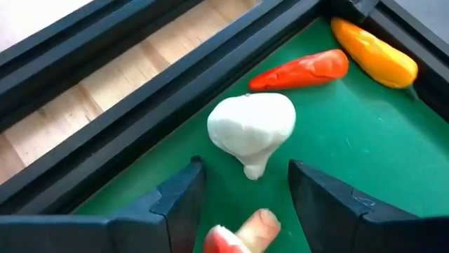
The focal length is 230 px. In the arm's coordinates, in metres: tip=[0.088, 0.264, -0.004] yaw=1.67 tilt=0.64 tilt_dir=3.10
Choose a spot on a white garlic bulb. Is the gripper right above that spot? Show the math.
White garlic bulb: pixel (251, 130)
Going straight down, the gripper lands at: (247, 168)
Error right in the picture ≈ -0.002 m
Error up in the picture ≈ 0.013 m
Picture right, in the arm's axes = (cos(yaw), sin(yaw)) = (cos(1.67), sin(1.67)) = (-0.099, 0.995)
Picture up, in the arm's axes = (-sin(yaw), cos(yaw)) = (-0.995, -0.099)
Move = error right × picture right + error up × picture up = -0.002 × (-0.099, 0.995) + 0.013 × (-0.995, -0.099) = (-0.013, -0.003) m
Goal = tip + move = (0.088, 0.264) + (-0.013, -0.003) = (0.075, 0.261) m
Length of the move = √((-0.013)² + (-0.003)²) = 0.013 m
Lined up (within 0.02 m)? 0.013 < 0.02, so yes
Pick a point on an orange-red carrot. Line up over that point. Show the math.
Orange-red carrot: pixel (302, 69)
Going straight down, the gripper lands at: (247, 168)
Error right in the picture ≈ 0.029 m
Error up in the picture ≈ 0.050 m
Picture right, in the arm's axes = (cos(yaw), sin(yaw)) = (cos(1.67), sin(1.67)) = (-0.099, 0.995)
Picture up, in the arm's axes = (-sin(yaw), cos(yaw)) = (-0.995, -0.099)
Move = error right × picture right + error up × picture up = 0.029 × (-0.099, 0.995) + 0.050 × (-0.995, -0.099) = (-0.053, 0.024) m
Goal = tip + move = (0.088, 0.264) + (-0.053, 0.024) = (0.035, 0.288) m
Length of the move = √((-0.053)² + 0.024²) = 0.058 m
Already lined up (within 0.02 m)? 0.058 ≥ 0.02, so no
